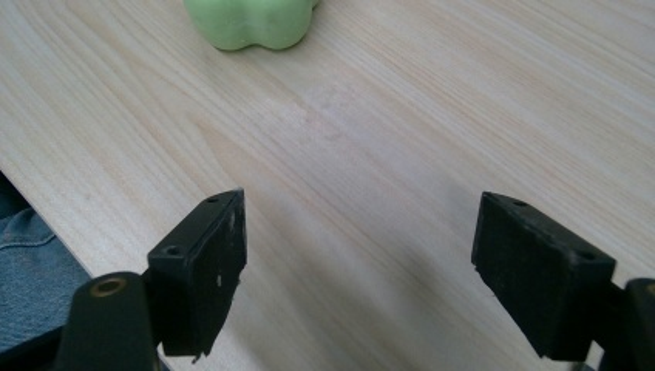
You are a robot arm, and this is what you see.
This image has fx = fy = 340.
Operator: Point to the soap, then give the depth in centimeters. Don't guess: give "unknown" if it isn't shown.
Robot: (251, 20), 13.7 cm
Operator: Pixel (141, 218) is less than 6.7 cm from camera, true?
Robot: no
